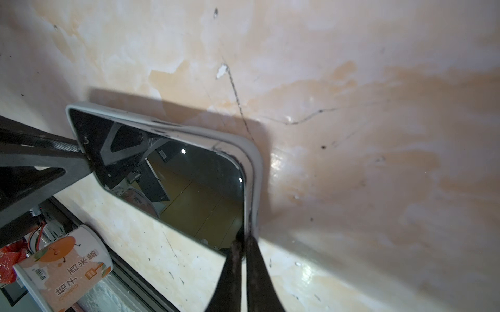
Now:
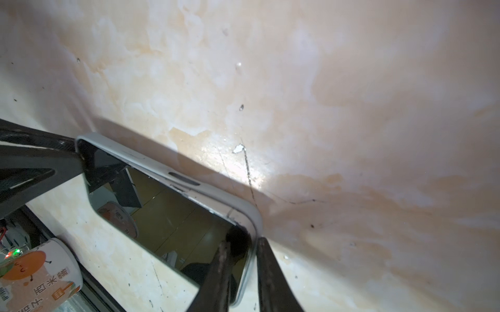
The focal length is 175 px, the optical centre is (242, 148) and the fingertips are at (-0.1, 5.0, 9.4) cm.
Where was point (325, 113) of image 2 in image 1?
out of view
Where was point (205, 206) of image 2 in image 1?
[187, 142]
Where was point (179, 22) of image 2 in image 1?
out of view
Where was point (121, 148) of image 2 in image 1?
[105, 108]
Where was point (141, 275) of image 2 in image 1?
[157, 247]
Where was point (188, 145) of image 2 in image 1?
[170, 87]
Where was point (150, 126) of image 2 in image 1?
[131, 78]
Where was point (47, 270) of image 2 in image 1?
[77, 252]
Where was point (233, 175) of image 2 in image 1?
[221, 109]
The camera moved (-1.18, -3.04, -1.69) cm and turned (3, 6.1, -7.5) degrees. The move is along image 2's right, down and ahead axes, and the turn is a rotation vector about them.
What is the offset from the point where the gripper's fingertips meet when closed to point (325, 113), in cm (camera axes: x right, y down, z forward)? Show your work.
Same point in image 1: out of view, so can't triangulate
Depth: about 7.7 cm
Right of the camera = (x - centre x) * depth / focal length = (325 - 242) * 7.7 / 175 = 3.7 cm
Down from the camera = (y - centre y) * depth / focal length = (113 - 148) * 7.7 / 175 = -1.5 cm
Offset = (right, down, depth) - fingertips = (3.7, -1.5, 7.7) - (-0.1, 5.0, 9.4) = (3.8, -6.5, -1.7) cm
Between the fingers? no
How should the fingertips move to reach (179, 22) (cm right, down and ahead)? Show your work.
Same point in image 1: out of view, so can't triangulate
Depth: about 9.4 cm
Right of the camera: about -3.4 cm
Down from the camera: about -6.3 cm
Offset = (right, down, depth) - fingertips = (-3.4, -6.3, 9.4) - (-0.1, 5.0, 9.4) = (-3.3, -11.3, 0.0) cm
Between the fingers? no
